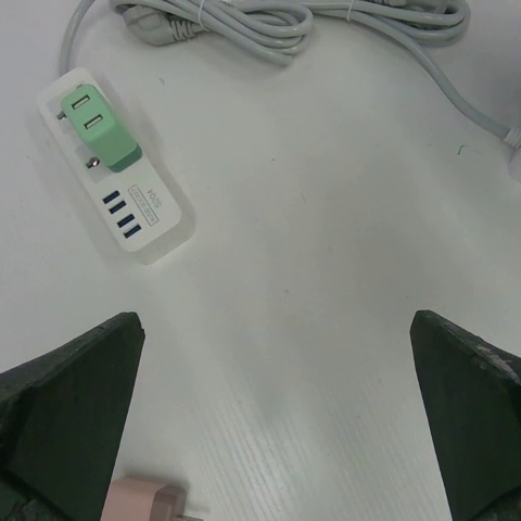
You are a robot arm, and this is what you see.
remaining end effector advance to the small white strip - 14 cm
gripper lateral delta to the small white strip - left by 8 cm
the green plug distance along gripper axis - 17 cm
the green plug sideways correction - left by 11 cm
